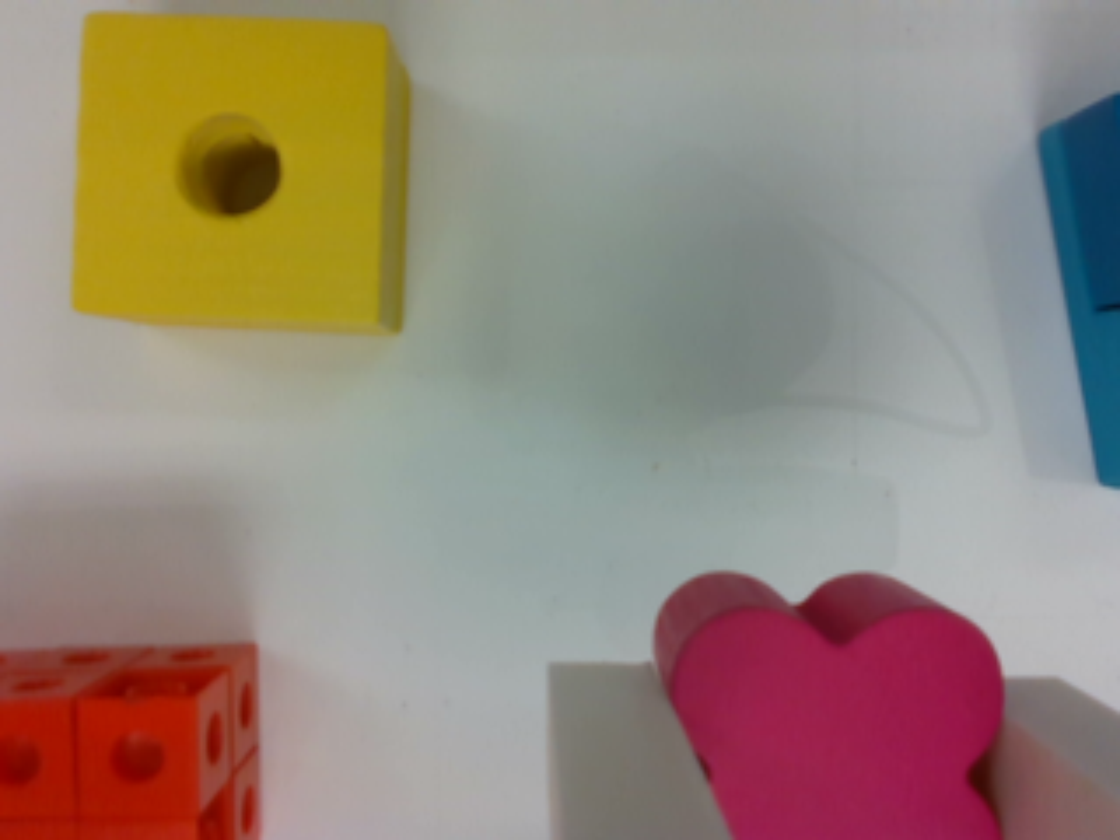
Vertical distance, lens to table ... 20.9 cm
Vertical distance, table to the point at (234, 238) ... 2.9 cm
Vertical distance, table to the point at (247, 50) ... 2.9 cm
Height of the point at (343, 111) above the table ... 2.9 cm
